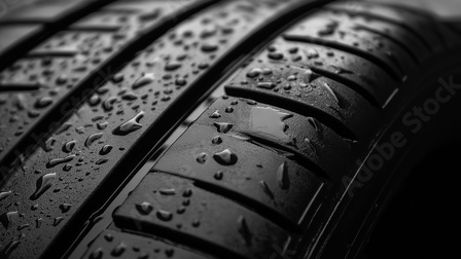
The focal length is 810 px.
1. What width must the gripper clear to close on the water droplet seen at [268, 123] (cm)?
0.8
